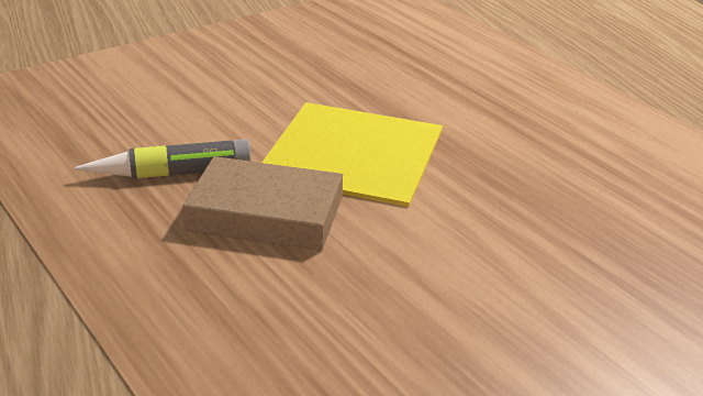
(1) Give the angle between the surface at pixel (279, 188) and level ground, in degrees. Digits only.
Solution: 0
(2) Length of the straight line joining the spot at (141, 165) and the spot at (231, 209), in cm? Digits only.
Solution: 7.9
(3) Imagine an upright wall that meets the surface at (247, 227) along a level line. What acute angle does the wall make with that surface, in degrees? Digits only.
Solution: 0
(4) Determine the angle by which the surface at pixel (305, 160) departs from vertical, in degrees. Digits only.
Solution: 90
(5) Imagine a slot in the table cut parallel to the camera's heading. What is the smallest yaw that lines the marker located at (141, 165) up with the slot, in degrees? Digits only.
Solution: 76
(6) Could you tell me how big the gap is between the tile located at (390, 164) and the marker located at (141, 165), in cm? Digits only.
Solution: 0.4
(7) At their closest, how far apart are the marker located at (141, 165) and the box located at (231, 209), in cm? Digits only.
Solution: 0.4
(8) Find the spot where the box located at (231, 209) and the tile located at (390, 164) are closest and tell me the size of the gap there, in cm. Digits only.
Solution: 0.4
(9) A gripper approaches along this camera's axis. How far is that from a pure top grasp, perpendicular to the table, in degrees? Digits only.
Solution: 56
